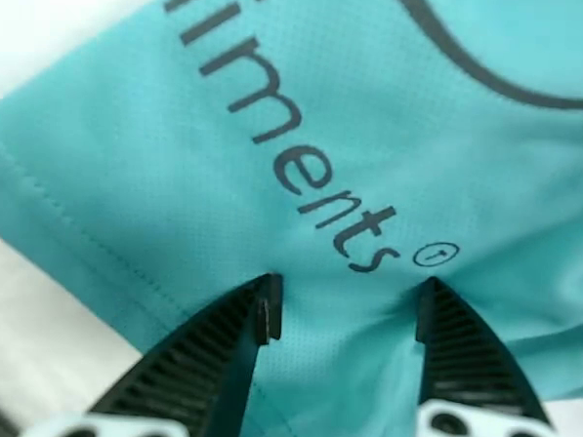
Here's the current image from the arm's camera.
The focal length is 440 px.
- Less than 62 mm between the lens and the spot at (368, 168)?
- No
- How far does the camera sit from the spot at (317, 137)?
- About 101 mm
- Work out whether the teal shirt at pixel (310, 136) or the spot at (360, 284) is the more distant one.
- The spot at (360, 284)
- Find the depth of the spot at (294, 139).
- About 101 mm
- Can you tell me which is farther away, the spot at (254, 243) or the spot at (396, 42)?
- The spot at (254, 243)
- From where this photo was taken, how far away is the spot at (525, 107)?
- About 98 mm
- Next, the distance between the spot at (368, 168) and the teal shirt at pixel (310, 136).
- About 16 mm
